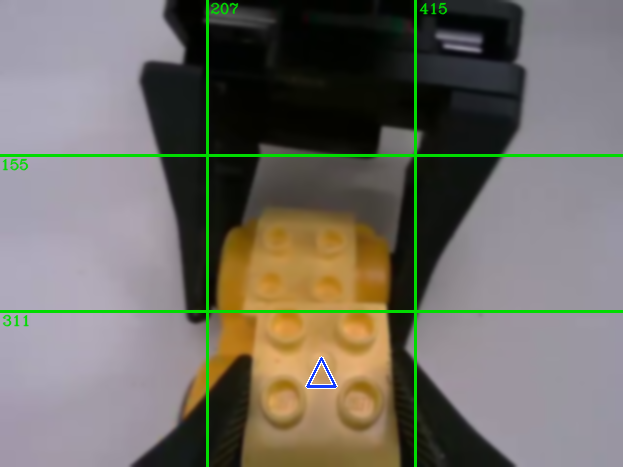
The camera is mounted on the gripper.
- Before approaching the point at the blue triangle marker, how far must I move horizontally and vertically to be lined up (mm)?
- Just 0 mm left and 6 mm up.
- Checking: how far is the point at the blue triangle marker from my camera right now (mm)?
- Looks like 87 mm.
